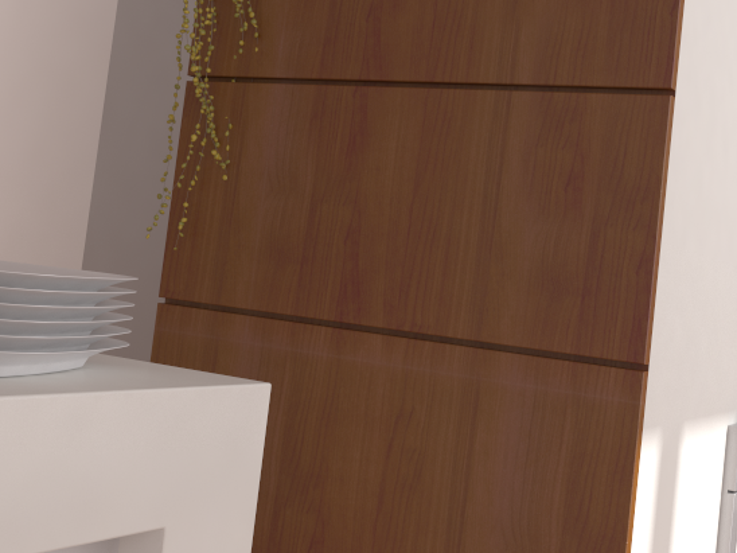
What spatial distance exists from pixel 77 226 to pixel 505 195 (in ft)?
10.1

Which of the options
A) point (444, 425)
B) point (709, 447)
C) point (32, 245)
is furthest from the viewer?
point (32, 245)

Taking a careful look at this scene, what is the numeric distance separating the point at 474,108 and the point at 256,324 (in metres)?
0.53

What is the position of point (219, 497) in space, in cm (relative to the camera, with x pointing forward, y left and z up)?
(93, 11, -17)

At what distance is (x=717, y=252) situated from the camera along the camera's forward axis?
1.98 meters

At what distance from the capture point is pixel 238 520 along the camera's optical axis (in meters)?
0.95

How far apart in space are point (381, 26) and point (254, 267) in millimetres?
461

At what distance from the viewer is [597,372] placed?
1730 millimetres

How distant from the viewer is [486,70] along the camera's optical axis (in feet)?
6.06

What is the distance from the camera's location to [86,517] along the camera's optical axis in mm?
807

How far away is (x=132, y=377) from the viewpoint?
2.97 feet

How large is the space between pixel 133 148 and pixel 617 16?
328cm

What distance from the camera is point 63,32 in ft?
15.5

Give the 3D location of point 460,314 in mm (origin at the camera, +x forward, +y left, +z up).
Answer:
(1848, -143, -58)

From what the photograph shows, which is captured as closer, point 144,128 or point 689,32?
point 689,32

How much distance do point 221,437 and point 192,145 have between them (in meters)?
1.21

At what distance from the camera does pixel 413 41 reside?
75.4 inches

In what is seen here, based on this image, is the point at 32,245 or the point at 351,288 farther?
the point at 32,245

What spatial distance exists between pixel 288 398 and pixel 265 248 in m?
0.26

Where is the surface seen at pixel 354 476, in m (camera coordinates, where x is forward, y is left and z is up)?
(1.93, 0.02, -0.32)

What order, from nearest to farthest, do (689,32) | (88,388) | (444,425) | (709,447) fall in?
(88,388) < (689,32) < (444,425) < (709,447)

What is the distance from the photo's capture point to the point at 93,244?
4624 millimetres

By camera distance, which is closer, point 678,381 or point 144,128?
point 678,381
